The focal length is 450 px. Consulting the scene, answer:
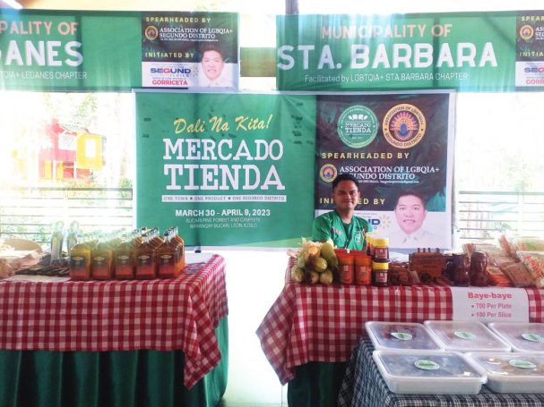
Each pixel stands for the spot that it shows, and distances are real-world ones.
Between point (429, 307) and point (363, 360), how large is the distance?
1.63ft

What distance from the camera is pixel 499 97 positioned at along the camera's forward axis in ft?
14.7

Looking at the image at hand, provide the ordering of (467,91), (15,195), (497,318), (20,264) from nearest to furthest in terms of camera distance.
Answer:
(497,318), (20,264), (467,91), (15,195)

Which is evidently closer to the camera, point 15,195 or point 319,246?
point 319,246

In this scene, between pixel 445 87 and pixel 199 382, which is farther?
pixel 445 87

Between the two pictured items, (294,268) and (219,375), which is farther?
(219,375)

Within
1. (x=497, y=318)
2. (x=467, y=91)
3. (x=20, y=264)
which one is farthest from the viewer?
(x=467, y=91)

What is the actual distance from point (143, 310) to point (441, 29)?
3.69 m

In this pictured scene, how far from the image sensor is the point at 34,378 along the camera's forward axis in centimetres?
243

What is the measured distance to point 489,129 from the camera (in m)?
4.78

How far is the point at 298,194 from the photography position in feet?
14.6

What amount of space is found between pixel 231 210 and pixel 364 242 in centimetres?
149

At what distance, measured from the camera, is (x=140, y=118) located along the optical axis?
444 centimetres

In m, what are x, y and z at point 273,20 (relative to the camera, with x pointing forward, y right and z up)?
(4.36, 0.02, 1.78)

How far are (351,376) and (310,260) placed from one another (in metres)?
0.61

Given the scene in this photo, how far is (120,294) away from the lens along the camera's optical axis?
2375 millimetres

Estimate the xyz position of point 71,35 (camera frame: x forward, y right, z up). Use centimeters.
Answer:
(435, -194, 162)

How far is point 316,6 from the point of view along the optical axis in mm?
4786

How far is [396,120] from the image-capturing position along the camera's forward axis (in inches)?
173

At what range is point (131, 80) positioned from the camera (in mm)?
4408

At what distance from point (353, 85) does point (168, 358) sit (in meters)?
3.08

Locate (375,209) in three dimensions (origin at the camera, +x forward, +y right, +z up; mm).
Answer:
(4434, 1027, -62)

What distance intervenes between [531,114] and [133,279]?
14.0ft
